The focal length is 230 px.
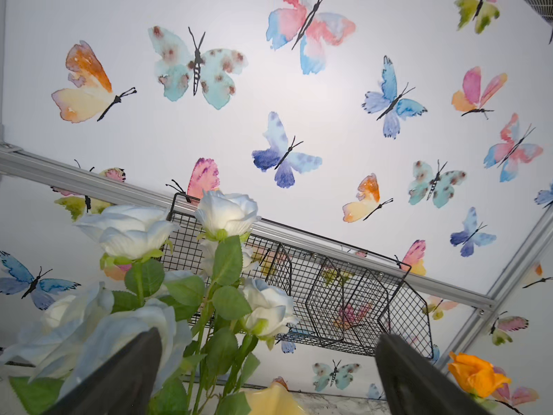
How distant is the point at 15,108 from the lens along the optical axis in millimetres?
338

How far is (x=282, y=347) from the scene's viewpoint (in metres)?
0.61

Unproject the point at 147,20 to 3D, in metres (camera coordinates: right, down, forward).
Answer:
(-0.188, -0.254, 0.337)

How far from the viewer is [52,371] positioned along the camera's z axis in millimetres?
164

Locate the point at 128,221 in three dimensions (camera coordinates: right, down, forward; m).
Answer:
(-0.123, 0.011, 0.189)

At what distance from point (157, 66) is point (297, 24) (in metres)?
0.23

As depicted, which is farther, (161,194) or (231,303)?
(161,194)

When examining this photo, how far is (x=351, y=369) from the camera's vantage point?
0.67 metres

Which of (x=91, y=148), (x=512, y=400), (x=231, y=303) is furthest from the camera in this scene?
(x=512, y=400)

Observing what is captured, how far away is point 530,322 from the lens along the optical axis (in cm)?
62.2

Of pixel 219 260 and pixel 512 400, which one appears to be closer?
pixel 219 260

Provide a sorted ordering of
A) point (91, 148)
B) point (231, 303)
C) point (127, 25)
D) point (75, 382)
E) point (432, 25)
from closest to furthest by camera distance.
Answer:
point (75, 382) → point (231, 303) → point (127, 25) → point (91, 148) → point (432, 25)

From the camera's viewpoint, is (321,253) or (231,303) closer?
(231,303)

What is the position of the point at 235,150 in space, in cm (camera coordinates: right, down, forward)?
(-7.6, -9.7, 42.4)

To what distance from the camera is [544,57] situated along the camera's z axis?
1.585ft

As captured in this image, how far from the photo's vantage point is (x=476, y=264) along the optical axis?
65.0 centimetres

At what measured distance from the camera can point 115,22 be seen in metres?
0.33

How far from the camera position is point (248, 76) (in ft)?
1.27

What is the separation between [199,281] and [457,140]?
22.28 inches

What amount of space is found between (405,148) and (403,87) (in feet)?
0.36

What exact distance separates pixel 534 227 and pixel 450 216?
0.903ft

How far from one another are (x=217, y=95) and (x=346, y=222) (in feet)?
1.16

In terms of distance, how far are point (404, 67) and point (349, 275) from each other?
0.41 meters
